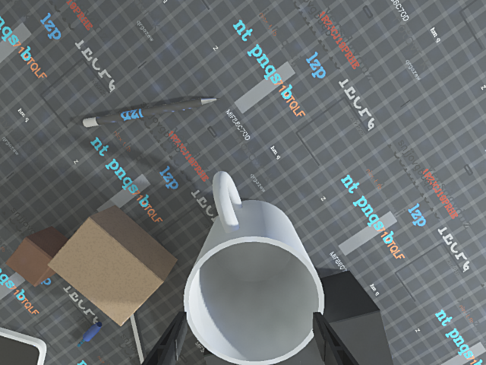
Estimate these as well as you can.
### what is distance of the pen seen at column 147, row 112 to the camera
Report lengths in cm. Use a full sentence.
The pen seen at column 147, row 112 sits 23.5 cm from the camera.

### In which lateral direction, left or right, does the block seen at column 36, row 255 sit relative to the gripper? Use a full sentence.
Relative to the gripper, the block seen at column 36, row 255 is on the left.

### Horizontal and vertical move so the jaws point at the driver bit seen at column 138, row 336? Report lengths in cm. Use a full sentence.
To line the gripper up with the driver bit seen at column 138, row 336, it should move 11.1 cm left and 10.7 cm down.

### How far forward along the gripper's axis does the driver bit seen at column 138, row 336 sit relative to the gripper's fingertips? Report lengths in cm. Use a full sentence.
The along-axis distance from the fingertips to the driver bit seen at column 138, row 336 works out to 12.0 cm.

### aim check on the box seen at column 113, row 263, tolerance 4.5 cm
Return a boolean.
false

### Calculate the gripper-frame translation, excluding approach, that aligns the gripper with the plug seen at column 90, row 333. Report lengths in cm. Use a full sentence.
In the plane normal to the approach direction, the tool must move to align with the plug seen at column 90, row 333 by 15.9 cm left and 10.3 cm down.

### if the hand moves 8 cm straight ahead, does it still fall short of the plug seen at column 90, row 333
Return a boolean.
true

